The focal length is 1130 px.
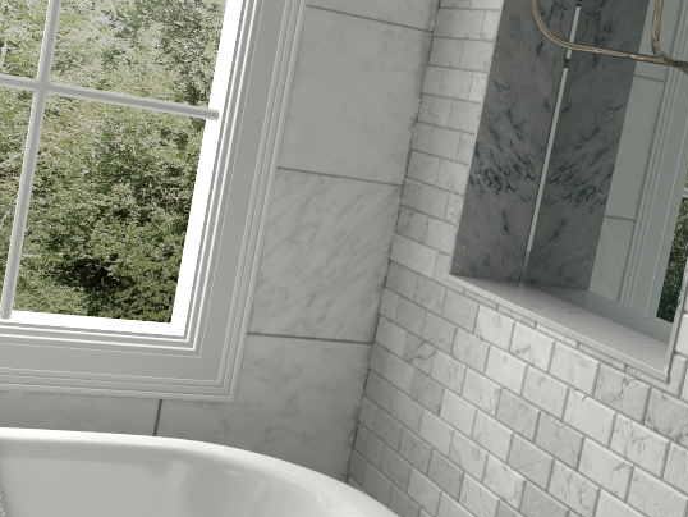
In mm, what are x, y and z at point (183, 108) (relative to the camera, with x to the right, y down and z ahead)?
(-350, -328, 2445)

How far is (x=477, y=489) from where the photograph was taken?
2288 millimetres

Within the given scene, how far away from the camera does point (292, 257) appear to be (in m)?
2.60

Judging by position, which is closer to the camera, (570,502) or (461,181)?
(570,502)

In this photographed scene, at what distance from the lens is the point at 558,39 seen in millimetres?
2199

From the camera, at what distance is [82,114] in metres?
7.39

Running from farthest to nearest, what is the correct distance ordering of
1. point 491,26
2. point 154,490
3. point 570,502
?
point 491,26 > point 154,490 > point 570,502

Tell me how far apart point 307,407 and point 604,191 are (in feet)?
2.88

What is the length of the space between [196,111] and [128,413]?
0.68 metres

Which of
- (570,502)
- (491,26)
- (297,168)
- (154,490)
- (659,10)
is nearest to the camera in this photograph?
(659,10)

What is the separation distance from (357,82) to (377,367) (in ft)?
2.21

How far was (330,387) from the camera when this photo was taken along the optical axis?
2.72 metres

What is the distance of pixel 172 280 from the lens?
7.90m

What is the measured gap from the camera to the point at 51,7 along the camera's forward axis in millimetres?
2285

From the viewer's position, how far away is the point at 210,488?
2.25 metres

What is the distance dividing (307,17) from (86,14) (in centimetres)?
513

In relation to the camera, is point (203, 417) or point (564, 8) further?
point (203, 417)

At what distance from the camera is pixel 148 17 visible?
7425 mm

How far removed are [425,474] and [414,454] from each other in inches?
2.4

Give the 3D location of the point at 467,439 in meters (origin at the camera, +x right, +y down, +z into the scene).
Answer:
(0.25, 0.37, 2.34)

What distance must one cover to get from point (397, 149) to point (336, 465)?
0.78 meters

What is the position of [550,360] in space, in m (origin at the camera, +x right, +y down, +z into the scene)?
(0.38, 0.19, 2.12)

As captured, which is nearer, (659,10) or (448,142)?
(659,10)
